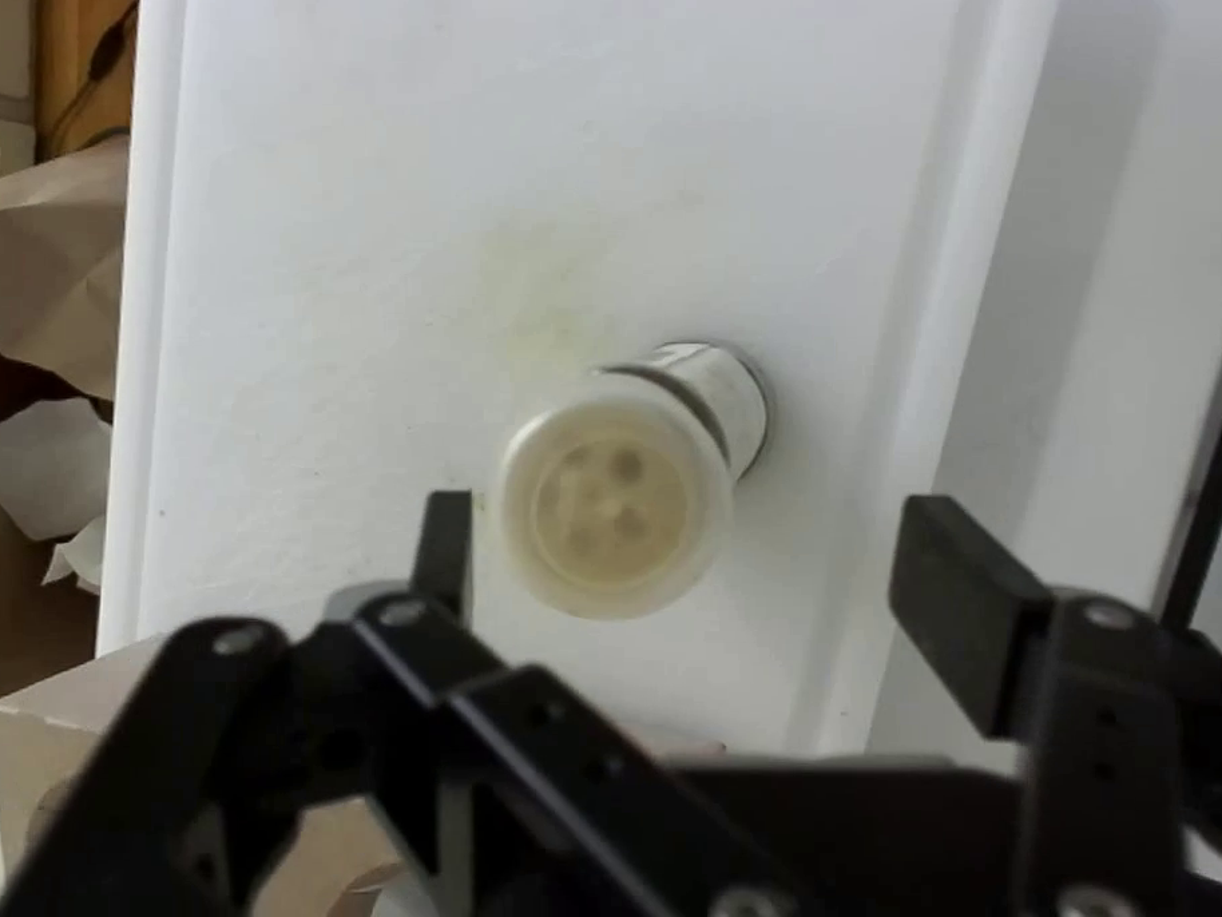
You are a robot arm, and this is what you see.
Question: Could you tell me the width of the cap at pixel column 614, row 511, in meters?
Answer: 0.043 m

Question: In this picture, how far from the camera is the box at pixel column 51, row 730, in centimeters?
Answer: 29.6 cm

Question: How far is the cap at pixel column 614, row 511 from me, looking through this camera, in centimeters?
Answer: 17.7 cm

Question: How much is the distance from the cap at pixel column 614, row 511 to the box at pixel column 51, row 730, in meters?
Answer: 0.210 m

